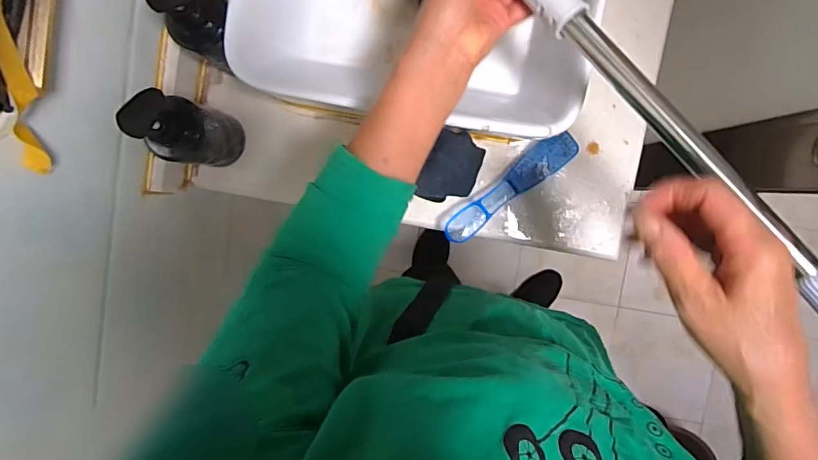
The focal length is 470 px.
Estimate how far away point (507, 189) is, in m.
0.566
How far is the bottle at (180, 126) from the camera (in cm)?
53.0
